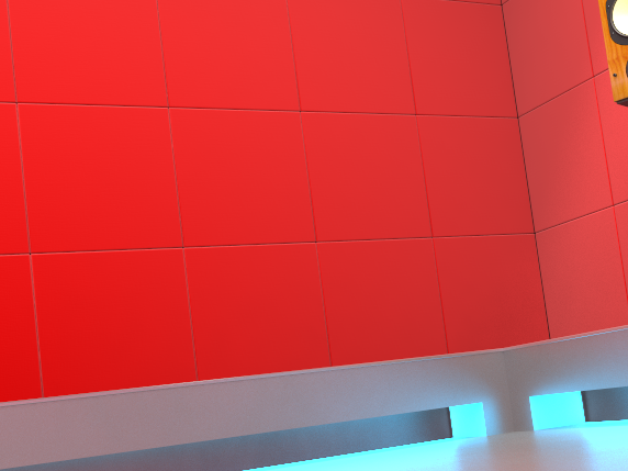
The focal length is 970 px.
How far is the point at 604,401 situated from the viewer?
277cm

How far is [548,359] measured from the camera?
106 inches

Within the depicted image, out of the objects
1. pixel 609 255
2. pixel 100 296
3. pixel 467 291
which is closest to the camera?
pixel 100 296

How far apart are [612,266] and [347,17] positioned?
141cm

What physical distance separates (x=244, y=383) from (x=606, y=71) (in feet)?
6.29

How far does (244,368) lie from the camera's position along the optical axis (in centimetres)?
341

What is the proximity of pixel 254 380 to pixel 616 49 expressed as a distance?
1365 mm

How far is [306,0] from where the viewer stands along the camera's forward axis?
3.81 metres

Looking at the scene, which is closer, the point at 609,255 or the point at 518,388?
the point at 518,388

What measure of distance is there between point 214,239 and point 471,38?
1.45 m

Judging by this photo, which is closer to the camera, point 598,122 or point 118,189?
point 118,189

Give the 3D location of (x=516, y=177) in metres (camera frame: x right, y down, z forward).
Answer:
(0.85, -0.24, 4.04)

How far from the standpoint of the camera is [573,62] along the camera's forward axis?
3764mm

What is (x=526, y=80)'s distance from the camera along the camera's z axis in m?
4.05

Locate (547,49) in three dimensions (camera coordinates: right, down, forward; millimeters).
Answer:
(941, -749, 3913)

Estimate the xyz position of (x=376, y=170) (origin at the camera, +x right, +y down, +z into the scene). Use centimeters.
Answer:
(24, -25, 378)

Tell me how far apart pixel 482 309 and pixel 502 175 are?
58cm

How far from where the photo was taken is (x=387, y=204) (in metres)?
3.77

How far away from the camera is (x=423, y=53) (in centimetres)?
398

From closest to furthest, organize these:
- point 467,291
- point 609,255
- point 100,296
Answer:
point 100,296 < point 609,255 < point 467,291

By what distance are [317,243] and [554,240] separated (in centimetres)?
100

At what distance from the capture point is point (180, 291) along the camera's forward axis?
338 cm
